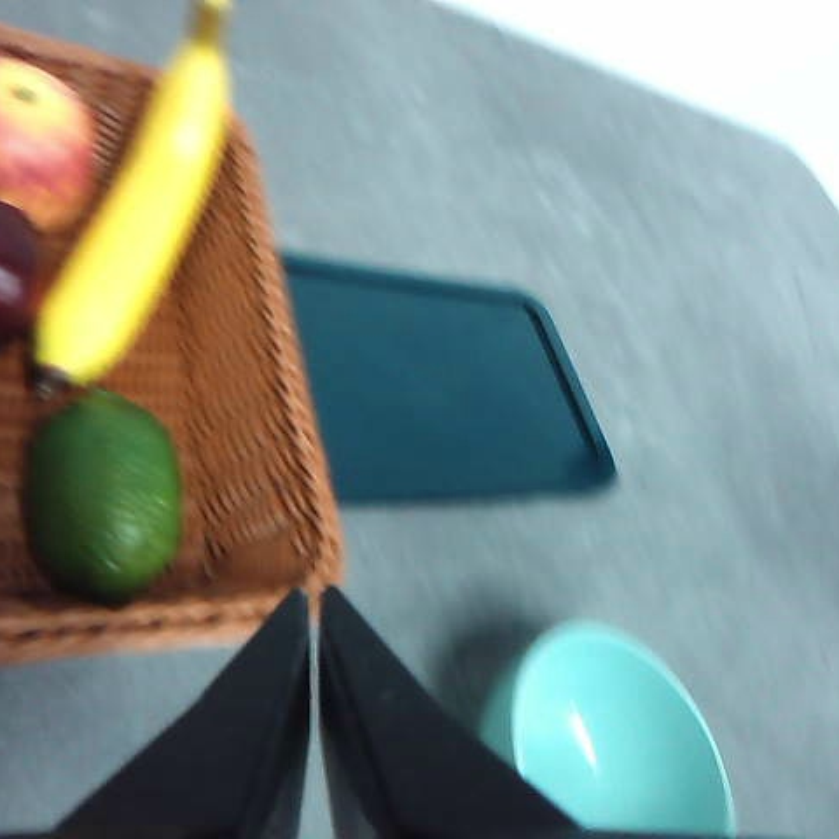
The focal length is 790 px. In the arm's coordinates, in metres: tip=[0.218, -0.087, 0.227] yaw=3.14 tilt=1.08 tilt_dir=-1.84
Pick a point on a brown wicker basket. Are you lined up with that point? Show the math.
Brown wicker basket: at (270, 420)
Where the gripper would land if lowered vertically: below the image
Offset right in the image: about 0.050 m
Offset up in the image: about 0.159 m
Image right, in the arm's axes = (cos(yaw), sin(yaw)) = (cos(3.14), sin(3.14)) = (-1.000, 0.002)
Image up, in the arm's axes = (-sin(yaw), cos(yaw)) = (-0.002, -1.000)
Move = offset right * image right + offset up * image up = 0.050 * (-1.000, 0.002) + 0.159 * (-0.002, -1.000) = (-0.050, -0.159) m
Target = tip + move = (0.218, -0.087) + (-0.050, -0.159) = (0.168, -0.246) m
Length of the move = sqrt((-0.050)^2 + (-0.159)^2) = 0.167 m
Lined up (within 0.02 m)? 0.167 >= 0.02, so no
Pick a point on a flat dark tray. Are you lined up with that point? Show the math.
Flat dark tray: at (443, 387)
Where the gripper would land if lowered vertically: below the image
Offset right in the image: about 0.182 m
Offset up in the image: about 0.262 m
Image right, in the arm's axes = (cos(yaw), sin(yaw)) = (cos(3.14), sin(3.14)) = (-1.000, 0.002)
Image up, in the arm's axes = (-sin(yaw), cos(yaw)) = (-0.002, -1.000)
Move = offset right * image right + offset up * image up = 0.182 * (-1.000, 0.002) + 0.262 * (-0.002, -1.000) = (-0.183, -0.262) m
Target = tip + move = (0.218, -0.087) + (-0.183, -0.262) = (0.035, -0.349) m
Length of the move = sqrt((-0.183)^2 + (-0.262)^2) = 0.320 m
Lined up (within 0.02 m)? 0.320 >= 0.02, so no
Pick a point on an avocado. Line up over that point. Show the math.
Avocado: at (104, 495)
Where the gripper would land if lowered vertically: below the image
Offset right in the image: about -0.015 m
Offset up in the image: about 0.099 m
Image right, in the arm's axes = (cos(yaw), sin(yaw)) = (cos(3.14), sin(3.14)) = (-1.000, 0.002)
Image up, in the arm's axes = (-sin(yaw), cos(yaw)) = (-0.002, -1.000)
Move = offset right * image right + offset up * image up = -0.015 * (-1.000, 0.002) + 0.099 * (-0.002, -1.000) = (0.015, -0.099) m
Target = tip + move = (0.218, -0.087) + (0.015, -0.099) = (0.233, -0.186) m
Length of the move = sqrt(0.015^2 + (-0.099)^2) = 0.100 m
Lined up already (within 0.02 m)? 0.100 >= 0.02, so no
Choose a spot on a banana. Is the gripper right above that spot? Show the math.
Banana: at (137, 217)
Where the gripper would land if lowered vertically: below the image
Offset right in the image: about -0.024 m
Offset up in the image: about 0.240 m
Image right, in the arm's axes = (cos(yaw), sin(yaw)) = (cos(3.14), sin(3.14)) = (-1.000, 0.002)
Image up, in the arm's axes = (-sin(yaw), cos(yaw)) = (-0.002, -1.000)
Move = offset right * image right + offset up * image up = -0.024 * (-1.000, 0.002) + 0.240 * (-0.002, -1.000) = (0.024, -0.240) m
Target = tip + move = (0.218, -0.087) + (0.024, -0.240) = (0.242, -0.327) m
Length of the move = sqrt(0.024^2 + (-0.240)^2) = 0.241 m
Lined up (within 0.02 m)? 0.241 >= 0.02, so no
